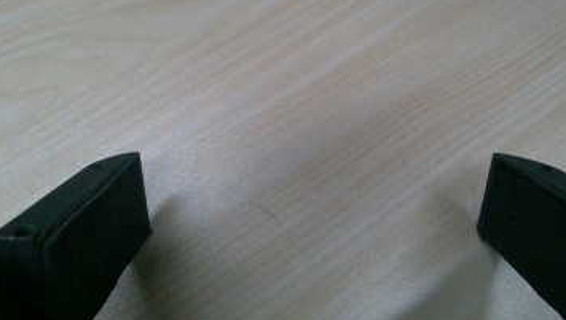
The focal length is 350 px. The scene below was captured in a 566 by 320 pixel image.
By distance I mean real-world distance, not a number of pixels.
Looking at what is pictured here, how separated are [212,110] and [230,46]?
3.9 centimetres

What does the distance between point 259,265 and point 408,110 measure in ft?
0.32

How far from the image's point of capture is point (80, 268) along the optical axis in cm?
6.9

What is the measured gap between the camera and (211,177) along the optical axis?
14.5 cm

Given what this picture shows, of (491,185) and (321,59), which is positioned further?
(321,59)

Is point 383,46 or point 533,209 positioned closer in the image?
point 533,209

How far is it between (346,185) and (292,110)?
0.04m

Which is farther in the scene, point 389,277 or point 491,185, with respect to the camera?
point 389,277

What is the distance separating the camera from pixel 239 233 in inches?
5.34

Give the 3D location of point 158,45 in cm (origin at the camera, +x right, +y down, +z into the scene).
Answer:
(-6.4, -5.9, 17.5)

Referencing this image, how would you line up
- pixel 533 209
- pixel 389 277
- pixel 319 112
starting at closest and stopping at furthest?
pixel 533 209 → pixel 389 277 → pixel 319 112

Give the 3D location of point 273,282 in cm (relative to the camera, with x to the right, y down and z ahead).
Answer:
(-0.4, 4.5, 12.8)

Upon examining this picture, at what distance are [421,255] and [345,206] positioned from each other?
3.4cm

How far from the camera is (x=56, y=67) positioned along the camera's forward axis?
0.17 m

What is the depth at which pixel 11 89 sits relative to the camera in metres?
0.16

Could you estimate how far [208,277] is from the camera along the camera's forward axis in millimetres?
129

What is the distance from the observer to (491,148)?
0.15 meters

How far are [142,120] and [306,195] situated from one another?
0.267ft

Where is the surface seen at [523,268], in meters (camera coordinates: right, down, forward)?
(0.061, 0.027, 0.088)

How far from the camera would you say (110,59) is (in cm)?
17.1

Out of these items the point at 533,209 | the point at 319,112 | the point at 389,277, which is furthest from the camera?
the point at 319,112

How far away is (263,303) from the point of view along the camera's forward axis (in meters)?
0.12

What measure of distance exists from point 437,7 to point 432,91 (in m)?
0.06
